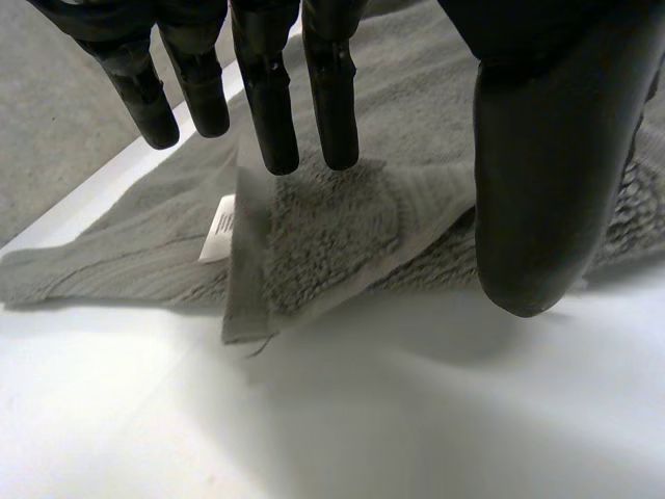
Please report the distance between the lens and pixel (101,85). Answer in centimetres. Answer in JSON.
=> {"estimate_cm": 61}
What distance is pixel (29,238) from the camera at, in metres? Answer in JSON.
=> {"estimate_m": 0.53}
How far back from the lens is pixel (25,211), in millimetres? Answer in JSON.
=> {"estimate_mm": 565}
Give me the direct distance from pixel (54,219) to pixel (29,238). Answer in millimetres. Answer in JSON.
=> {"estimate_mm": 38}
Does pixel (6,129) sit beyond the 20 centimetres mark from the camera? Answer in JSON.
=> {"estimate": true}
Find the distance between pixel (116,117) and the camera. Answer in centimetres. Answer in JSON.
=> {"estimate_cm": 63}
